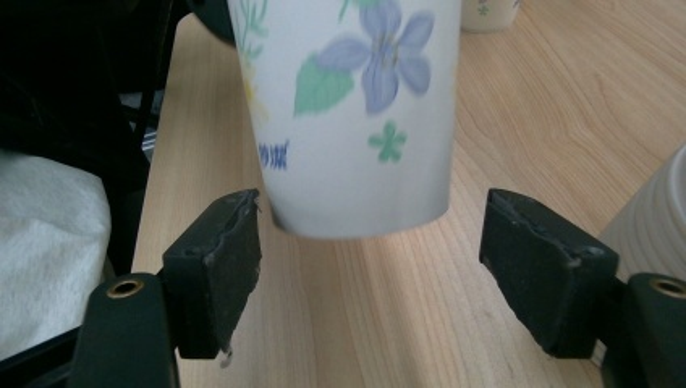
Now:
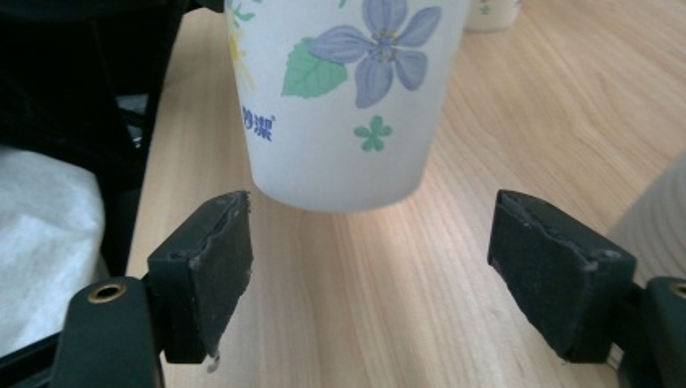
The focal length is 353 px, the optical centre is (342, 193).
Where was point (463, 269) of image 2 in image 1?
[457, 271]
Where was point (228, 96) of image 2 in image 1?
[230, 99]
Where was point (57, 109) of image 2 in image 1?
[64, 113]
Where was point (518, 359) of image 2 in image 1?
[508, 360]
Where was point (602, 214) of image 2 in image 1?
[595, 217]
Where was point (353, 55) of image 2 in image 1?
moved
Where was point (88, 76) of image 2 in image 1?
[93, 81]
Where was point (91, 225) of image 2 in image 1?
[98, 229]
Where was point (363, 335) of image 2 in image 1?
[358, 336]
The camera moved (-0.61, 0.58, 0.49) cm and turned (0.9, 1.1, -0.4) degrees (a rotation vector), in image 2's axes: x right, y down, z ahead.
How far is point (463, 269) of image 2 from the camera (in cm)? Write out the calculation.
In image 1: (457, 271)
Lens distortion: small
Corrected for the turn = (457, 271) rotated by (-0.9, -1.1, 0.4) degrees = (449, 277)
Disparity in x = 449 − 463 = -14 px
Pixels from centre = 449 − 342 = 107 px
Depth = (focal length × move right − pixels from centre × move ahead) / disparity = (353 × (-0.61) − 107 × 0.49) / (-14) = (-215.33 − 52.43) / (-14) = -267.76 / (-14) = 19.1 cm
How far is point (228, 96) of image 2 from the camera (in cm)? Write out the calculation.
In image 1: (230, 99)
Lens distortion: small
Corrected for the turn = (230, 99) rotated by (-0.9, -1.1, 0.4) degrees = (224, 104)
Disparity in y = 104 − 96 = 8 px, too small to triangulate
Estimated depth ≈ 31.5 cm
